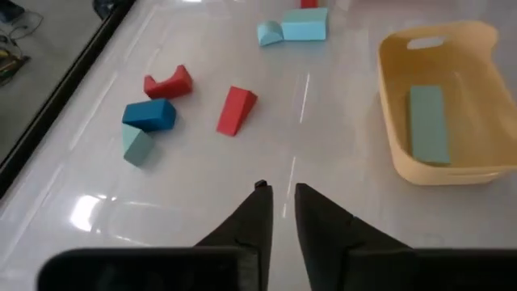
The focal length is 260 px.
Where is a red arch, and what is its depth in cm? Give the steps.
Location: (168, 82)
Edge pixels: (144, 92), (191, 77)
Apparent span = √((191 - 144)² + (92 - 77)²) = 49 px
Actual span ≈ 6.6 cm
Distance from the camera = focal length · actual span / apparent span = 260 · 6.6 / 49 = 35.0 cm
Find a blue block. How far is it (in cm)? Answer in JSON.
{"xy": [149, 115], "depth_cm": 32.9}
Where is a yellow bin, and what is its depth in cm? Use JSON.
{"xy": [437, 48], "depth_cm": 26.1}
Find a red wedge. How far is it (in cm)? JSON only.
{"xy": [235, 109], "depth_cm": 31.4}
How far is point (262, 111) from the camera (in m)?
0.32
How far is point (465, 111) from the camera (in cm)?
25.3
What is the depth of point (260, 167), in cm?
28.5
